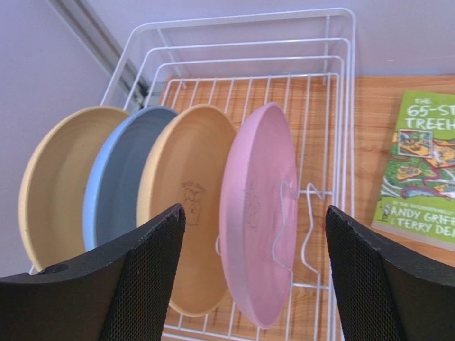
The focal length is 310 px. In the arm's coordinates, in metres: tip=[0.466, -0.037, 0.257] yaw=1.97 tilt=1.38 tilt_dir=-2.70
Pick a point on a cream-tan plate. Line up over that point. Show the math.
Cream-tan plate: at (60, 225)
Going straight down, the gripper lands at: (294, 287)
Gap right in the image ≈ -0.179 m
Gap up in the image ≈ 0.027 m
Image right, in the arm's axes = (cos(yaw), sin(yaw)) = (cos(1.97), sin(1.97)) = (-0.389, 0.921)
Image up, in the arm's axes = (-sin(yaw), cos(yaw)) = (-0.921, -0.389)
Move = gap right × image right + gap up × image up = -0.179 × (-0.389, 0.921) + 0.027 × (-0.921, -0.389) = (0.045, -0.175) m
Goal = tip + move = (0.466, -0.037) + (0.045, -0.175) = (0.511, -0.212) m
Distance to move = √(0.045² + (-0.175)²) = 0.181 m
Lined up already (within 0.02 m)? 0.181 ≥ 0.02, so no
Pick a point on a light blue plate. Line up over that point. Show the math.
Light blue plate: at (103, 181)
Going straight down, the gripper lands at: (294, 287)
Gap right in the image ≈ -0.123 m
Gap up in the image ≈ 0.046 m
Image right, in the arm's axes = (cos(yaw), sin(yaw)) = (cos(1.97), sin(1.97)) = (-0.389, 0.921)
Image up, in the arm's axes = (-sin(yaw), cos(yaw)) = (-0.921, -0.389)
Move = gap right × image right + gap up × image up = -0.123 × (-0.389, 0.921) + 0.046 × (-0.921, -0.389) = (0.005, -0.131) m
Goal = tip + move = (0.466, -0.037) + (0.005, -0.131) = (0.471, -0.168) m
Distance to move = √(0.005² + (-0.131)²) = 0.131 m
Lined up already (within 0.02 m)? 0.131 ≥ 0.02, so no
